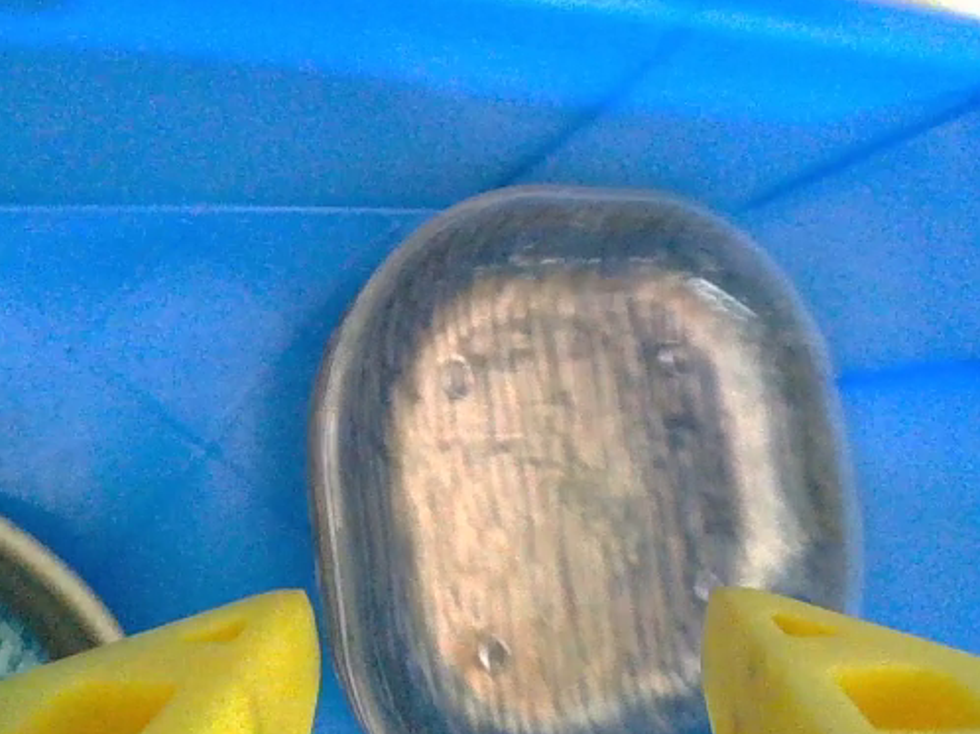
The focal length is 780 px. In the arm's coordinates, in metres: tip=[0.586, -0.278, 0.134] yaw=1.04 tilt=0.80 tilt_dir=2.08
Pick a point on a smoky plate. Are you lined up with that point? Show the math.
Smoky plate: pixel (585, 500)
Spot straight below the gripper: (341, 584)
Offset right in the picture ≈ 0.065 m
Offset up in the picture ≈ 0.017 m
Picture right, in the arm's axes = (cos(yaw), sin(yaw)) = (cos(1.04), sin(1.04)) = (0.506, 0.862)
Picture up, in the arm's axes = (-sin(yaw), cos(yaw)) = (-0.862, 0.506)
Move = offset right × picture right + offset up × picture up = 0.065 × (0.506, 0.862) + 0.017 × (-0.862, 0.506) = (0.018, 0.065) m
New position = tip + move = (0.586, -0.278) + (0.018, 0.065) = (0.604, -0.213) m
Distance to move = √(0.018² + 0.065²) = 0.067 m
Lined up (within 0.02 m)? 0.067 ≥ 0.02, so no
